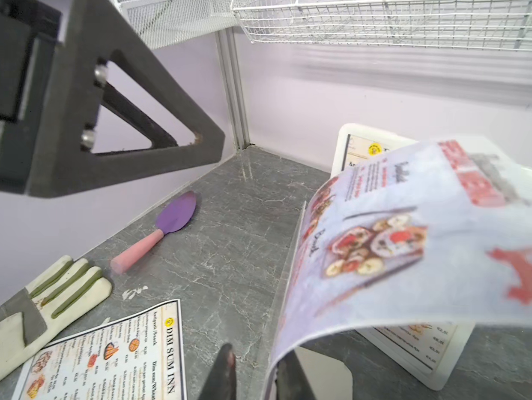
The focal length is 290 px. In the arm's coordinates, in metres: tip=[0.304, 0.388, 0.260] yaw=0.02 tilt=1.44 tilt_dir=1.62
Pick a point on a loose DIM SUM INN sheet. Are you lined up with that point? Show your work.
Loose DIM SUM INN sheet: at (106, 385)
Where the gripper would land if lowered vertically: below the picture
Gap right in the picture ≈ -0.217 m
Gap up in the picture ≈ 0.113 m
Picture right, in the arm's axes = (cos(yaw), sin(yaw)) = (cos(0.02), sin(0.02)) = (1.000, 0.020)
Picture up, in the arm's axes = (-sin(yaw), cos(yaw)) = (-0.020, 1.000)
Move = gap right × picture right + gap up × picture up = -0.217 × (1.000, 0.020) + 0.113 × (-0.020, 1.000) = (-0.219, 0.109) m
New position = tip + move = (0.304, 0.388) + (-0.219, 0.109) = (0.085, 0.497) m
Distance to move = √((-0.219)² + 0.109²) = 0.245 m
Lined up (within 0.02 m)? 0.245 ≥ 0.02, so no
